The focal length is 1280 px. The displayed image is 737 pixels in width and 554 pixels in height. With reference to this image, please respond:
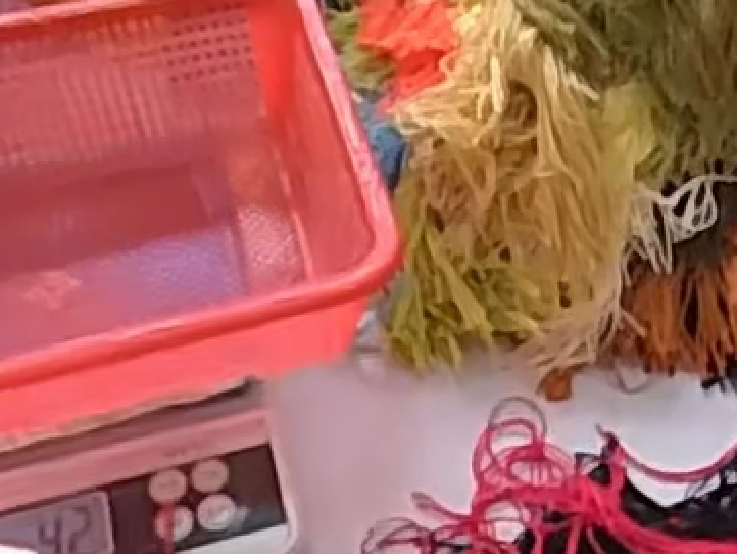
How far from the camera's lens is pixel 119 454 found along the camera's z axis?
49.0 centimetres

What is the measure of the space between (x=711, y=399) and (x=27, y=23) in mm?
322

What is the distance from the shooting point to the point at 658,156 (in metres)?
0.538

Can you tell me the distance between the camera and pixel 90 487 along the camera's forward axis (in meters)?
0.485

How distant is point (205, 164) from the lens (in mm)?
583

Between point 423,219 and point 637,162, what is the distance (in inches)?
3.70

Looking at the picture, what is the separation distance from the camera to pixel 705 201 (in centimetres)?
53.4

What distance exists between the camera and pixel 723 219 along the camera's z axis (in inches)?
21.08

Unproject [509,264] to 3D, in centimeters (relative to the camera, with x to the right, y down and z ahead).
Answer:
(6.0, -0.5, 53.6)

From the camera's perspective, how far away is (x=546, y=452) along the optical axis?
1.667 ft

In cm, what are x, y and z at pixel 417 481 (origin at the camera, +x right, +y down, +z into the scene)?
(2.1, 7.9, 50.7)

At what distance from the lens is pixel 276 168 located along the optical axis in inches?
22.72

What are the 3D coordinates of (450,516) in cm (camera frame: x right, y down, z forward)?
(3.2, 9.1, 49.4)

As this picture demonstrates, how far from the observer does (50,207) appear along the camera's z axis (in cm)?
58.5
